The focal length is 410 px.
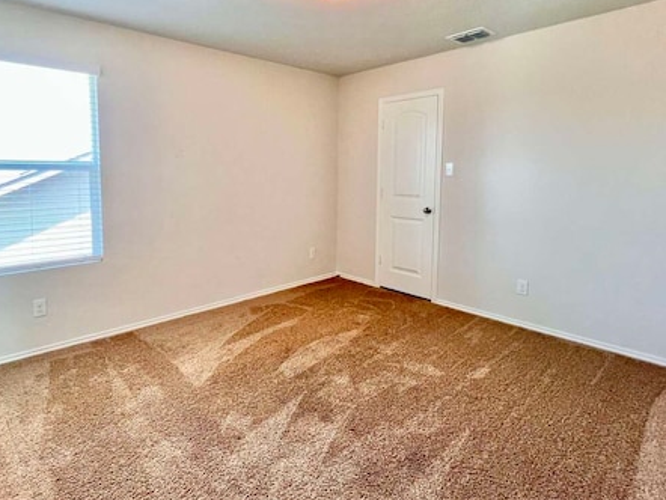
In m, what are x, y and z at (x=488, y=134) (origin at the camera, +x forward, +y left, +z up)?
(3.64, -1.33, 1.03)

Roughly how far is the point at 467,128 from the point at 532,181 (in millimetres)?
714

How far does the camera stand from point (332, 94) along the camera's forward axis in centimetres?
458

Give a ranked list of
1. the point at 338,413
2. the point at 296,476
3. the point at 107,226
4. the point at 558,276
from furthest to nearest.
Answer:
1. the point at 558,276
2. the point at 107,226
3. the point at 338,413
4. the point at 296,476

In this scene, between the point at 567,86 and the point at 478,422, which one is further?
the point at 567,86

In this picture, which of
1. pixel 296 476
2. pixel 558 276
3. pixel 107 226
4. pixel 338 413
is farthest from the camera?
pixel 558 276

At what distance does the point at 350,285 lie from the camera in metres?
4.73

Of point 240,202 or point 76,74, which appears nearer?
point 76,74

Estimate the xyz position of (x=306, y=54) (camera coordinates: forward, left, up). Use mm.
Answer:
(3670, 264, 1864)

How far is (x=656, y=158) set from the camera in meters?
2.95

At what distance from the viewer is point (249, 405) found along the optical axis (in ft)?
7.60

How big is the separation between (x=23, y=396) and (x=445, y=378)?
2.53 meters

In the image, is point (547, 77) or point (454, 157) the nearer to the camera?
point (547, 77)

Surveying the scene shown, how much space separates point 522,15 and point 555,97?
0.69m

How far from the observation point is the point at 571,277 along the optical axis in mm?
3428

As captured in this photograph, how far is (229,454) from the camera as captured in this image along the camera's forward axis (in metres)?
1.94

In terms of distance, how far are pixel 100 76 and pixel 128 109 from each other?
12.0 inches

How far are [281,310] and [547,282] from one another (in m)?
2.22

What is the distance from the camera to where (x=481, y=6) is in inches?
107

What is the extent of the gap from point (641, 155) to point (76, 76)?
3.99 meters

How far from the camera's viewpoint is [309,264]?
4.73 metres

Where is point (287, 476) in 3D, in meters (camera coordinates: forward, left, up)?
(1.84, 0.22, -0.96)

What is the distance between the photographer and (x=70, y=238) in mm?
2749
